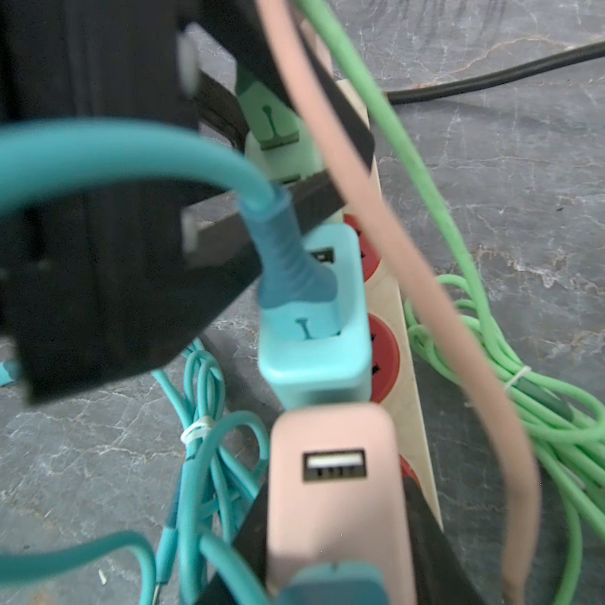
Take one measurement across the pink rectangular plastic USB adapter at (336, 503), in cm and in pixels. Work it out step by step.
Actual span ≈ 2.7 cm
Edges: (268, 503), (404, 503)
Apparent span = 404 − 268 = 136 px
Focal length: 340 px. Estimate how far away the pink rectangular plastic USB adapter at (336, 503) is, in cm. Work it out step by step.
Depth = focal length × actual span ÷ apparent span = 340 × 2.7 ÷ 136 = 6.8 cm
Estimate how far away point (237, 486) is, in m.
0.12
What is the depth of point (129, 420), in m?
0.16
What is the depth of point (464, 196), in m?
0.18
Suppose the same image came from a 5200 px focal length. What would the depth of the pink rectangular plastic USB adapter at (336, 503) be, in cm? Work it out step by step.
Depth = focal length × actual span ÷ apparent span = 5200 × 2.7 ÷ 136 = 103.2 cm
